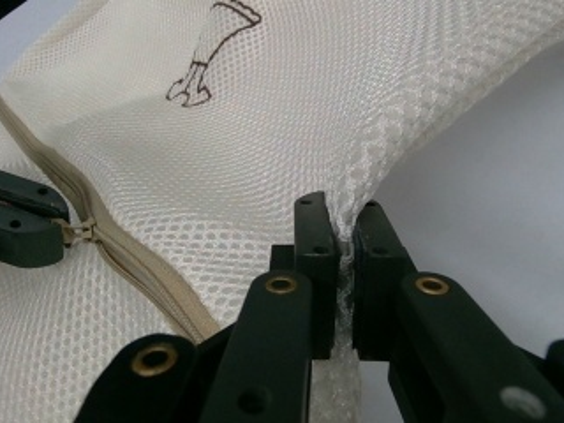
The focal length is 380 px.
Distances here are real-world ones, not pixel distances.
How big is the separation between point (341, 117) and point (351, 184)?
0.086 m

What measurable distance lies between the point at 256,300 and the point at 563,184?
5.47 inches

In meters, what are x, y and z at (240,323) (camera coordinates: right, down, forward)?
(-0.007, 0.018, 0.062)

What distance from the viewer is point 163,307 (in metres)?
0.100

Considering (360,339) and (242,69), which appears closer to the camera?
(360,339)

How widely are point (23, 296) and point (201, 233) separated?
3.17 inches

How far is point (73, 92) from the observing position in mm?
269

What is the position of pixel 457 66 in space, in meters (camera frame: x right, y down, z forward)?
(0.045, -0.037, 0.096)

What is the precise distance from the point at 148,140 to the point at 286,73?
0.082m

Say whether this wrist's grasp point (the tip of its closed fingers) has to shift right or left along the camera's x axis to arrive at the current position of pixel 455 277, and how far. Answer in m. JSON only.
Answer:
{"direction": "right", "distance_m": 0.049}

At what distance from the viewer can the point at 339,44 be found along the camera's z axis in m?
0.188

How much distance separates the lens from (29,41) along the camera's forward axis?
0.378 metres

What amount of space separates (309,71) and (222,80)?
2.05 inches

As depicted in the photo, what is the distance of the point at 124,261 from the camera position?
11.5cm

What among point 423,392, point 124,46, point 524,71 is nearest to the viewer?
point 423,392

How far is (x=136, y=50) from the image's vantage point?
269mm

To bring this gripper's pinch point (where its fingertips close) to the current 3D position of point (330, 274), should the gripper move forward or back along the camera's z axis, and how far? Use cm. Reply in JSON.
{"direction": "back", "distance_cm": 3.4}

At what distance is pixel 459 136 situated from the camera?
16.7cm

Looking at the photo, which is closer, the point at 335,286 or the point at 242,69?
the point at 335,286

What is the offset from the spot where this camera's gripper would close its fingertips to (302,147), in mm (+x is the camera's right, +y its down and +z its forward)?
(-5, -36, 64)

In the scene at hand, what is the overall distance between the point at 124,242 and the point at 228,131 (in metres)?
0.095

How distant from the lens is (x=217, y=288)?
0.095 meters

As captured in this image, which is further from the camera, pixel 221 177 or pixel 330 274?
pixel 221 177

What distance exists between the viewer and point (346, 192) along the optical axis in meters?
0.095

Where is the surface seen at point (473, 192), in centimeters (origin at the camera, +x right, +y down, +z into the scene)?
(7.8, -0.8, 15.2)

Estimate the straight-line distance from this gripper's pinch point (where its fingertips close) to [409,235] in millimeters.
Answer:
54

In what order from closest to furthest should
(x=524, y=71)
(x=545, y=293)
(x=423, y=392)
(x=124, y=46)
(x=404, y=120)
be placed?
(x=423, y=392)
(x=404, y=120)
(x=545, y=293)
(x=524, y=71)
(x=124, y=46)
